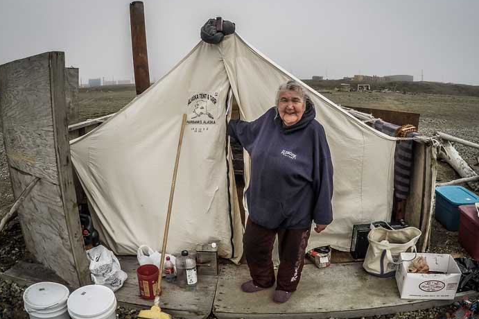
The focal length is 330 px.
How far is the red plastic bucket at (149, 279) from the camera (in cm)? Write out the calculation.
Opposite edges: (148, 263), (147, 299)
True span ~ 33.9 cm
Span in pixels = sqrt((148 - 147)**2 + (299 - 263)**2) = 36 px
Depth = focal length * true span / span in pixels = 330 * 33.9 / 36 = 310.8 cm
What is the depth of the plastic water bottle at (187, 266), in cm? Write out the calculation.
Opposite edges: (185, 249), (188, 286)
True span ~ 37.3 cm
Span in pixels = sqrt((188 - 185)**2 + (286 - 249)**2) = 37 px
Depth = focal length * true span / span in pixels = 330 * 37.3 / 37 = 332.7 cm
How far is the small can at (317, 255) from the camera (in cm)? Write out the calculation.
Opposite edges: (307, 254), (331, 254)
True span ~ 26.0 cm
Span in pixels = 331 - 307 = 24 px
Depth = focal length * true span / span in pixels = 330 * 26.0 / 24 = 357.5 cm
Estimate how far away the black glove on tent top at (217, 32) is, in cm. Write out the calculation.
Opposite edges: (200, 31), (235, 31)
True span ~ 35.2 cm
Span in pixels = 235 - 200 = 35 px
Depth = focal length * true span / span in pixels = 330 * 35.2 / 35 = 331.9 cm
